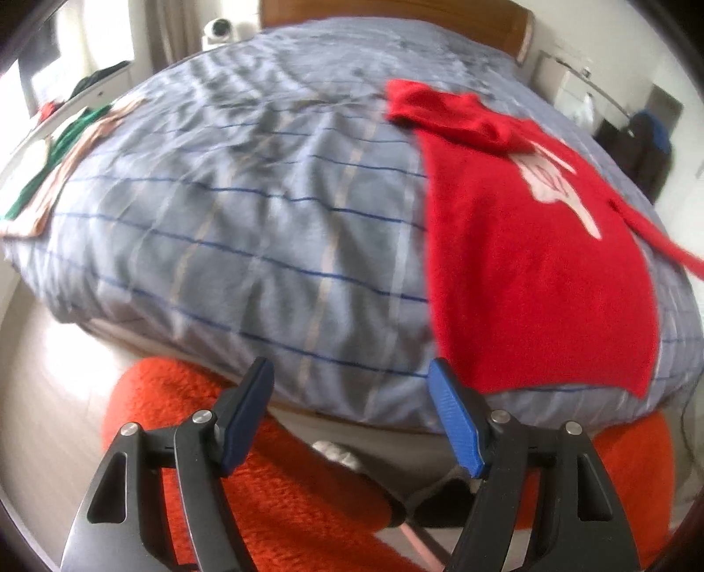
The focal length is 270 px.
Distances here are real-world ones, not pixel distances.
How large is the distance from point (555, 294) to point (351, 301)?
0.531ft

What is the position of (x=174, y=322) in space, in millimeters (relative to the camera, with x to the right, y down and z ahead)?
(-122, 22, 159)

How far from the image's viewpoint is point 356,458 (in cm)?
52.7

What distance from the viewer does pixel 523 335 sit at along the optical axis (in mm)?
164

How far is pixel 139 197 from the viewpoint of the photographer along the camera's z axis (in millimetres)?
177

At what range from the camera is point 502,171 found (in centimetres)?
22.2

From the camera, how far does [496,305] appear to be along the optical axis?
0.169 meters

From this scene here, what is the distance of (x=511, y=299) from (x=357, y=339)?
0.372ft

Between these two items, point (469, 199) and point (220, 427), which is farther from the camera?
point (469, 199)

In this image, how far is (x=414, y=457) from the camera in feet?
1.780

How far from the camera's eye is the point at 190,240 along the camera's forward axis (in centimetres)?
16.6

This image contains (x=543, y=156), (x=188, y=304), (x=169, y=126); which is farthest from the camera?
(x=543, y=156)

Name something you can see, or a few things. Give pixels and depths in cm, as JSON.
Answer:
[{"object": "red knit sweater", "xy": [536, 264], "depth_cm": 17.6}, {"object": "grey-blue striped bed", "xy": [263, 210], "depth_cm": 18.3}, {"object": "orange fluffy rug", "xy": [307, 493], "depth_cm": 14.3}]

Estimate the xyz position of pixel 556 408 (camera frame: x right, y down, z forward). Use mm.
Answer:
(175, 100, 164)

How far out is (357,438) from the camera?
55.6cm

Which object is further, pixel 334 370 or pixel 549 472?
pixel 334 370

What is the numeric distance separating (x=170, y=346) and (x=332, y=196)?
0.180m

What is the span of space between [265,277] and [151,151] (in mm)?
239
